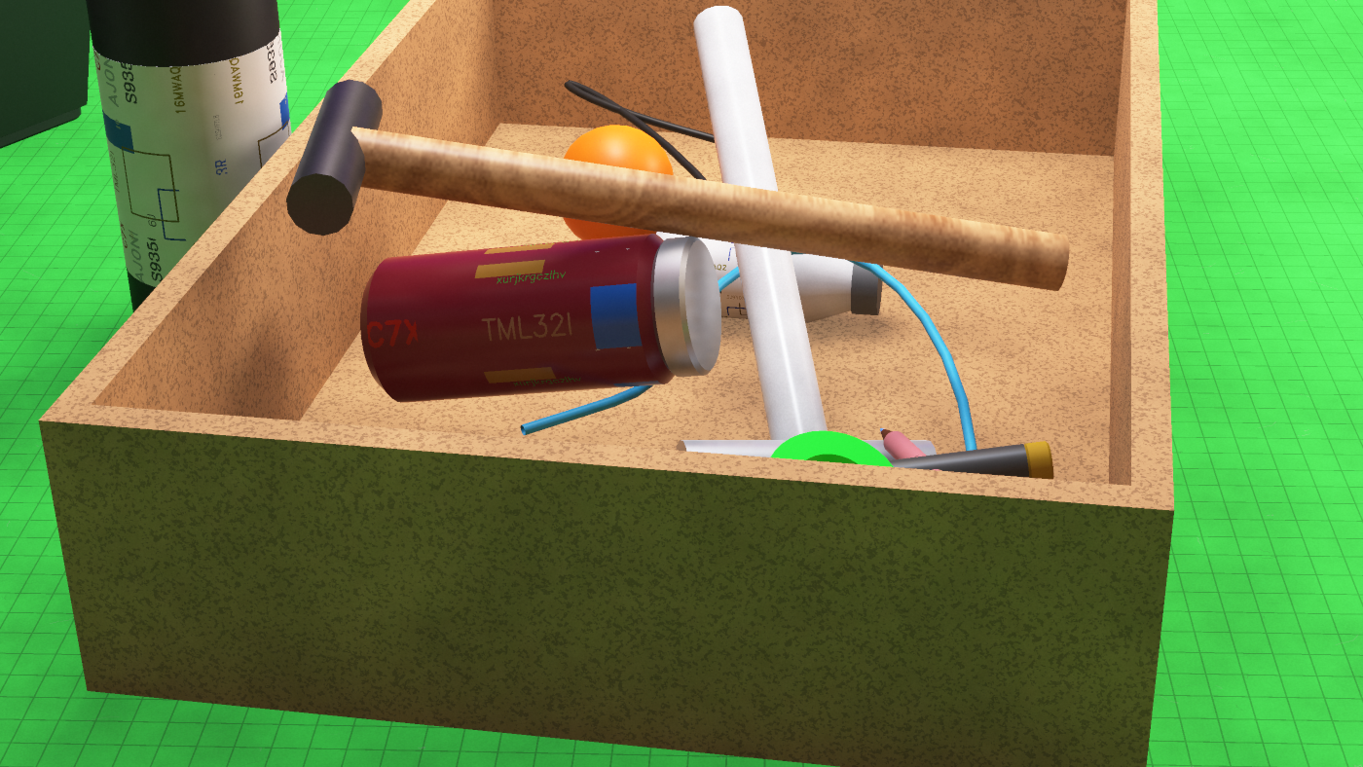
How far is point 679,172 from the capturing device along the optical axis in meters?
1.271

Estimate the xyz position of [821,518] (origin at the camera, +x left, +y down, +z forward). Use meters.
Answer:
(-0.048, 0.046, 0.745)

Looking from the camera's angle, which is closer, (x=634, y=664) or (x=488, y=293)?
(x=634, y=664)

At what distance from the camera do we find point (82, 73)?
4.430 feet

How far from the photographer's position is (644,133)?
109.9cm

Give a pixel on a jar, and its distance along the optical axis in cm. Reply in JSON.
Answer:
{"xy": [541, 318], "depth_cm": 92.4}

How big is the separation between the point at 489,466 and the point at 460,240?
0.450 meters

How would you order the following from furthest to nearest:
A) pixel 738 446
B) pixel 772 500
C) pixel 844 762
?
pixel 738 446 → pixel 844 762 → pixel 772 500

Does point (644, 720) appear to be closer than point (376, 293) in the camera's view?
Yes

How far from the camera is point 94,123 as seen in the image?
136.2cm

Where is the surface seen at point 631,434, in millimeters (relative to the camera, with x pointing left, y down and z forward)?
(23, 24, 1003)

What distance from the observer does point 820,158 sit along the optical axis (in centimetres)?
128.7

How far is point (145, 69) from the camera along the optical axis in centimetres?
100.4

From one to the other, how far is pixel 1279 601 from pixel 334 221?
411 millimetres

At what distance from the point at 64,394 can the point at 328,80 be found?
65.3 centimetres

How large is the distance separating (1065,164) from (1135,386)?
0.499 meters

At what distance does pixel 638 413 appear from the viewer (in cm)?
102.1

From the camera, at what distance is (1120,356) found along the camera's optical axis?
0.931m
